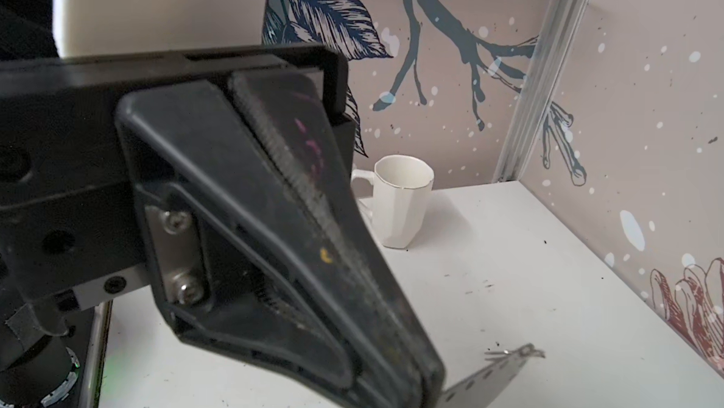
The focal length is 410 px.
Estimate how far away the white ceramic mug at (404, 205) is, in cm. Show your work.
Actual span ≈ 11.2 cm
Opposite edges: (385, 157), (416, 233)
Span in pixels = √((416 - 385)² + (233 - 157)²) = 82 px
Depth = focal length × actual span / span in pixels = 410 × 11.2 / 82 = 56.0 cm
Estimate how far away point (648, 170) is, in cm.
61.5
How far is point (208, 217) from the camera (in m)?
0.081
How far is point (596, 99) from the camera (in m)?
0.677
